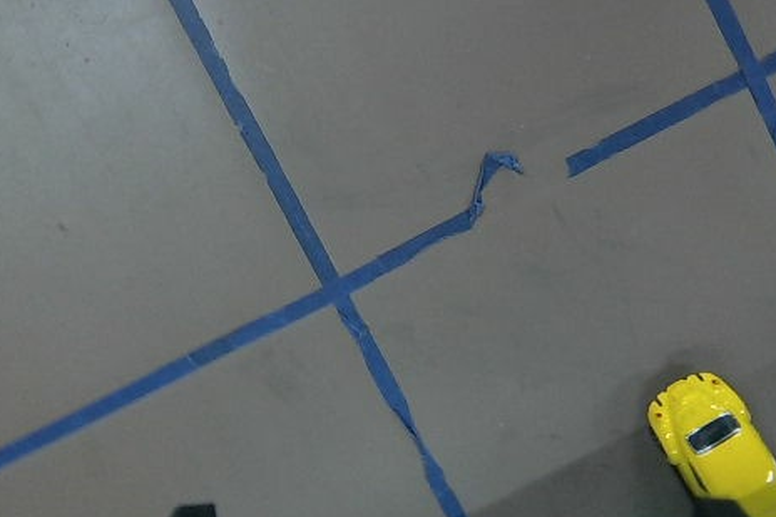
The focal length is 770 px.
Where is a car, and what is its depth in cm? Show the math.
Position in the image: (699, 419)
Edges: (689, 490), (765, 445)
Span in pixels = √((765 - 689)² + (490 - 445)²) = 88 px
Actual span ≈ 4.4 cm
Depth = focal length × actual span / span in pixels = 770 × 4.4 / 88 = 38.5 cm
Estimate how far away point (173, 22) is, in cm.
39.1
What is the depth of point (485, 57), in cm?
39.3
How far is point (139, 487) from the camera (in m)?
0.416
